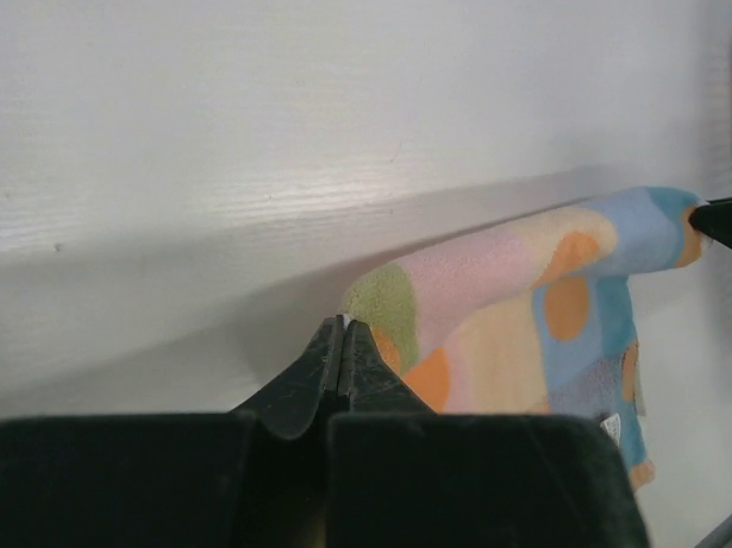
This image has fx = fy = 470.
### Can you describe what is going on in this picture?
A dark gripper at the bottom of the view is holding a corner of a colourful cloth over a pale surface. Another dark tip at the right edge meets the cloth's far corner, so the top edge is stretched between them. The cloth has patches of pink, green, cream, blue and orange.

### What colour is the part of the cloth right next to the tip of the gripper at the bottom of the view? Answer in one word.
Green

### what is distance of the towel at (517, 319) to the camera
approx. 26.3 cm

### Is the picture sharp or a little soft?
It's a little soft, with fine detail looking slightly blurred.

### Find the distance between the towel at (517, 319) and the surface at (664, 194).
approx. 11.0 cm

### i need the depth for the surface at (264, 398)
approx. 8.4 cm

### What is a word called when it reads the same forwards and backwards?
It's called a palindrome, like "level".

### Report the depth difference of the surface at (532, 191) with respect to the surface at (267, 197).
approx. 8.0 cm

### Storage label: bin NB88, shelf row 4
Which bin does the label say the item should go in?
Bin NB88

